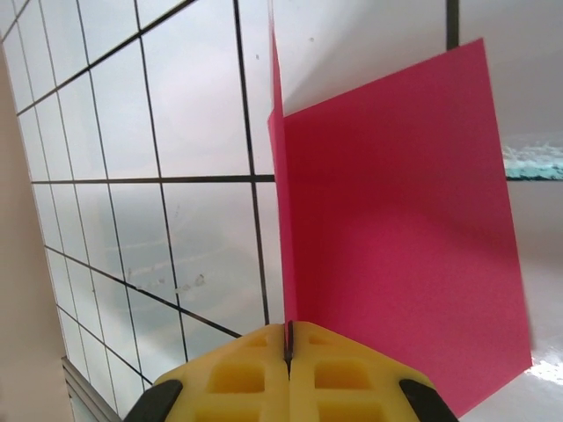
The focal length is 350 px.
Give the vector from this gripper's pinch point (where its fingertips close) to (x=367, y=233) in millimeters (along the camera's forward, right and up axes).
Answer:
(46, 32, 27)

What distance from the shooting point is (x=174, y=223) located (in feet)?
0.819

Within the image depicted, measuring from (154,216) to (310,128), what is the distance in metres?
0.168

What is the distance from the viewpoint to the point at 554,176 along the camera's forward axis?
0.097 metres

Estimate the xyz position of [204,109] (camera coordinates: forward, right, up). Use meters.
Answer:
(0.201, -0.045, 0.061)

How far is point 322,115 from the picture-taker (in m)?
0.145

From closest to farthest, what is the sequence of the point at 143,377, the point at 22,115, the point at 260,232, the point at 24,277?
1. the point at 260,232
2. the point at 143,377
3. the point at 22,115
4. the point at 24,277

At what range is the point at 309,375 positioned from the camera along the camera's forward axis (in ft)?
0.213

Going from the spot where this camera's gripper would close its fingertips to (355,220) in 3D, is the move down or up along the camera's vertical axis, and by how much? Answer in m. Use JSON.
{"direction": "up", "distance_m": 0.032}

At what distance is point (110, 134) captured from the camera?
11.77 inches

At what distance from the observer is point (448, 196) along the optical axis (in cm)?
11.6

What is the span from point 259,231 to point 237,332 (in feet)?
0.246

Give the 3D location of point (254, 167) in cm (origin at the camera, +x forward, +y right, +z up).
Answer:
(18.2, -1.4, 2.5)

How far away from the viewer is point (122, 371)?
397 millimetres

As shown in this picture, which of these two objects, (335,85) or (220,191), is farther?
(220,191)

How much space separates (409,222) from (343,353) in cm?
6.9

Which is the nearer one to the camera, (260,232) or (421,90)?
(421,90)

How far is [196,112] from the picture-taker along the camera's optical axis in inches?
8.17

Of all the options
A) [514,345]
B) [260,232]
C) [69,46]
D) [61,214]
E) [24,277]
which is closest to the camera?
[514,345]

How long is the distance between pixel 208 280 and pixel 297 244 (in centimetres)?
9.3

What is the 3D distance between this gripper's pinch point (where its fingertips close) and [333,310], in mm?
70

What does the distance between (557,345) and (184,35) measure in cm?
22.4

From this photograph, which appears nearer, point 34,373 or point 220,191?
point 220,191

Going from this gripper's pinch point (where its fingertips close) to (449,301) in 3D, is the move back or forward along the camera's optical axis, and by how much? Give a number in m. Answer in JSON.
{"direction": "forward", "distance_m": 0.029}

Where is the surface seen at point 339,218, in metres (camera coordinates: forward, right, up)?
(0.147, 0.025, -0.002)

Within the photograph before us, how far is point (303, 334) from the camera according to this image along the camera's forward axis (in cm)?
8.1

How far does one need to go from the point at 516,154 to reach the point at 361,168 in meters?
0.051
